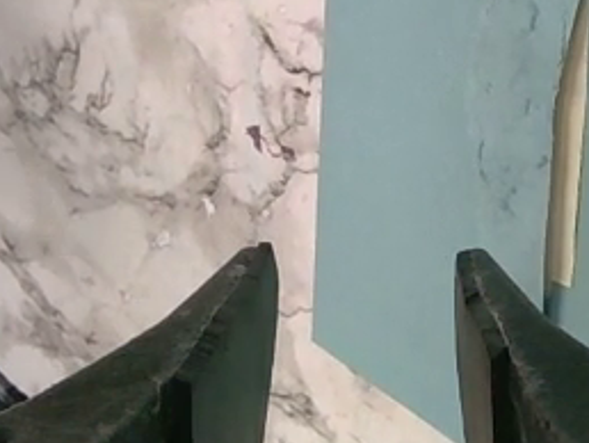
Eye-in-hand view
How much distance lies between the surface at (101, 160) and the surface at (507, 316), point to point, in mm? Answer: about 308 mm
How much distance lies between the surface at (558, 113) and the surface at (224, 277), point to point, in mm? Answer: about 99 mm
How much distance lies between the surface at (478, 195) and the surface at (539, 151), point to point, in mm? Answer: about 24 mm
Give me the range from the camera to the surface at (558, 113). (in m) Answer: about 0.197 m
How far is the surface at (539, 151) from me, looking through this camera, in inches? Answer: about 8.0 in
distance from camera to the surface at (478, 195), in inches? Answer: about 8.8 in
